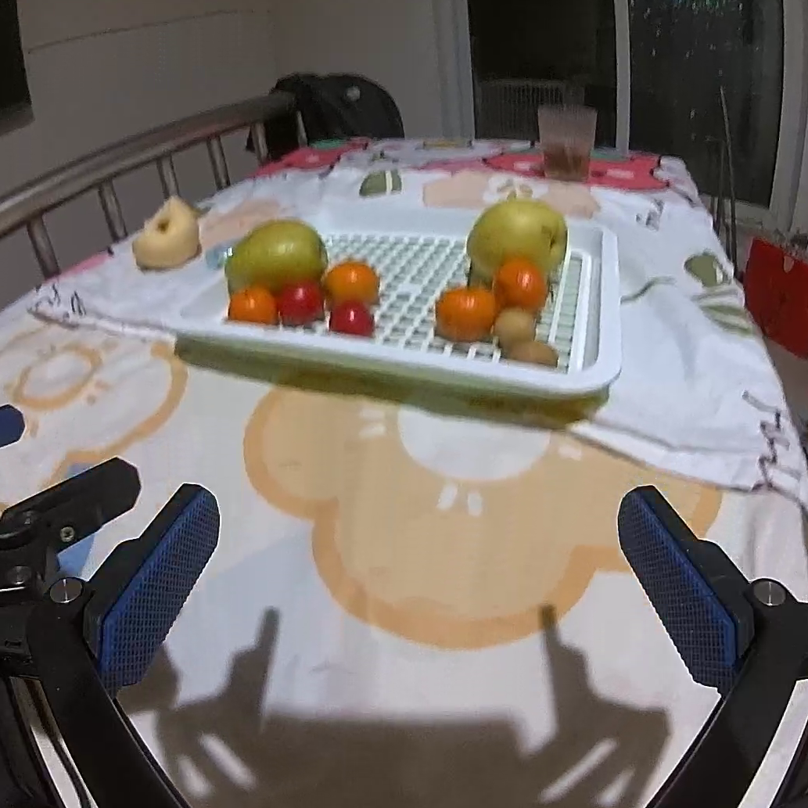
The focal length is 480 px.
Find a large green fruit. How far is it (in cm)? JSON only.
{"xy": [281, 253], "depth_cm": 33.5}
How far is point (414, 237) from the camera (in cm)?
46.8
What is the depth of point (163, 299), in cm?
39.6
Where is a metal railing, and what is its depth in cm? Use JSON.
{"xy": [50, 193], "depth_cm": 53.4}
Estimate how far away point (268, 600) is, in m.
0.180
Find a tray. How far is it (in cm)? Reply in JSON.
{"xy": [415, 249], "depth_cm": 44.3}
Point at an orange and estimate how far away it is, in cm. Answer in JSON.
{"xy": [463, 310], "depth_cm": 29.4}
